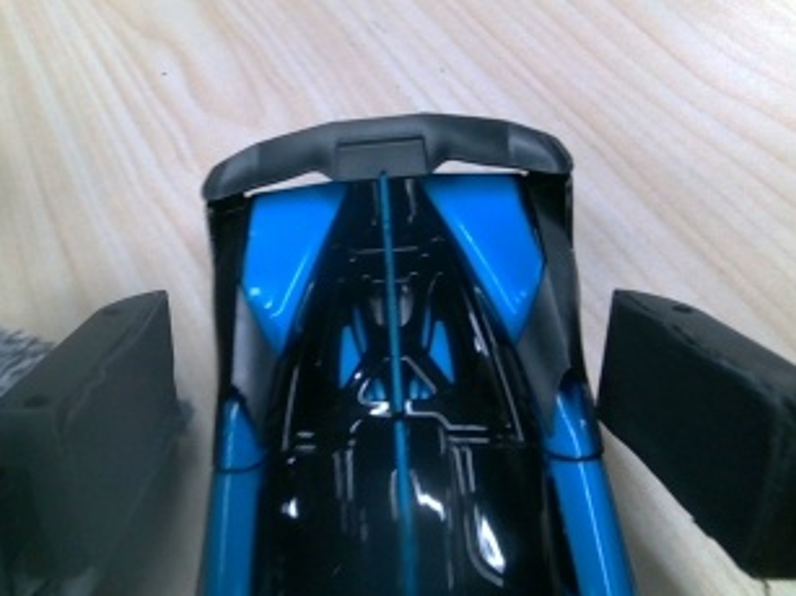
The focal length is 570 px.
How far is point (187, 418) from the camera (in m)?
0.120
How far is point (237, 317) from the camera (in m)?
0.092
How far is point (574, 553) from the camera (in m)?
0.070
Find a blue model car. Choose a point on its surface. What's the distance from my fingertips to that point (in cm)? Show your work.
Where the fingertips would meet: at (380, 320), depth ~ 11.2 cm
Blue model car: at (410, 480), depth ~ 7.2 cm
Ahead = object depth - fingertip depth = 7.2 - 11.2 = -4.0 cm
Right of the fingertips ~ 0.1 cm
Down from the fingertips ~ 1.8 cm
Straight-line distance = sqrt(ahead**2 + right**2 + down**2) = sqrt((-4.0)**2 + 0.1**2 + 1.8**2) = 4.4 cm
